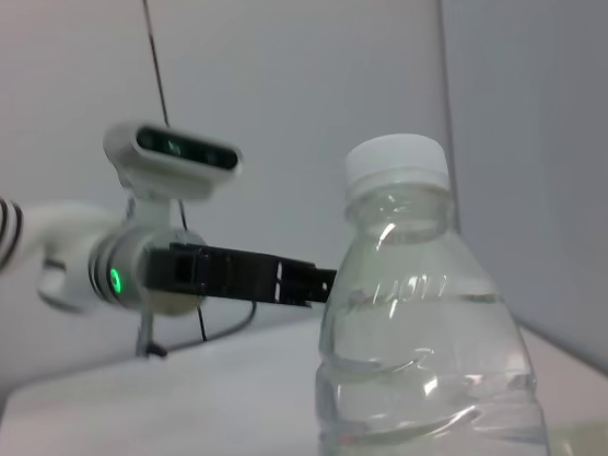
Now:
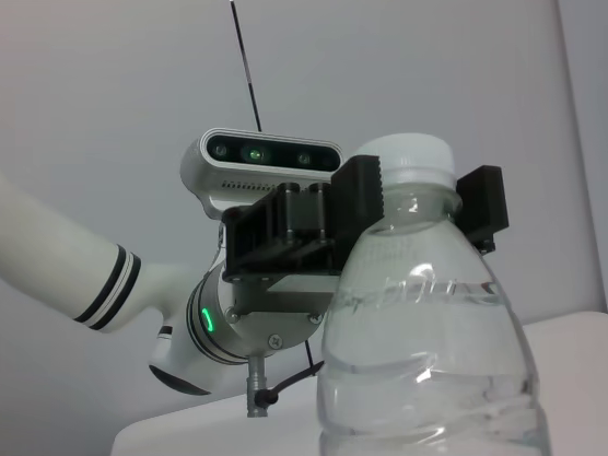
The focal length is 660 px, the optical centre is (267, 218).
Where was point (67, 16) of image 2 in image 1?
out of view
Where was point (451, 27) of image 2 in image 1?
[352, 36]
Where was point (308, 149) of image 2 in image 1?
[216, 150]
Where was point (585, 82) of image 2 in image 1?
[464, 97]
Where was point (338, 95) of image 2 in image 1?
[246, 88]
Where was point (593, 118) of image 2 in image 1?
[468, 130]
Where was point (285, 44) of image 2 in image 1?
[200, 35]
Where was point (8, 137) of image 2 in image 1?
out of view
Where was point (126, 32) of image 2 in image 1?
[42, 7]
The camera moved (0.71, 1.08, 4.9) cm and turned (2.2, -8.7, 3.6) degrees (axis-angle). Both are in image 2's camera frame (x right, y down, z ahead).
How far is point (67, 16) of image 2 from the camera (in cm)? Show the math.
Match in image 1: out of view, so can't triangulate
Estimated depth ≈ 68.6 cm
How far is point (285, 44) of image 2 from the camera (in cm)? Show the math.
Match in image 1: (200, 35)
Lens distortion: small
With the camera's turn undone = (200, 35) rotated by (-2.2, 8.7, -3.6) degrees = (290, 64)
Parallax in y = 64 − 44 = 20 px
Pixels from centre = 64 − 218 = -154 px
Depth = (focal length × move down − pixels from centre × move ahead) ÷ parallax = (660 × 1.08 − (-154) × 4.9) ÷ 20 = (712.8 − (-754.6)) ÷ 20 = 1467.4 ÷ 20 = 73.4 cm
